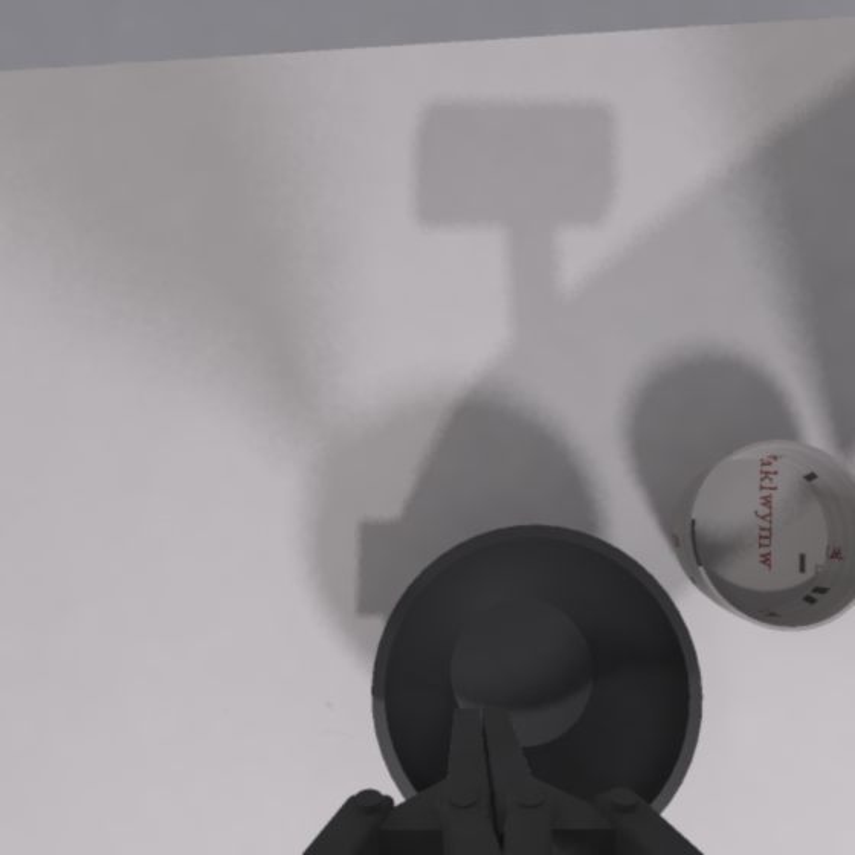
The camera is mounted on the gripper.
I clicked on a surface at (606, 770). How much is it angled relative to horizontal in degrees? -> 53
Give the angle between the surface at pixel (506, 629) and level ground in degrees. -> 0
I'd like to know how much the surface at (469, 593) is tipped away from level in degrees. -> 49
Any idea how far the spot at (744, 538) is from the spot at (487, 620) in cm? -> 8.1
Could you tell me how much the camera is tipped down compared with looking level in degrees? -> 82
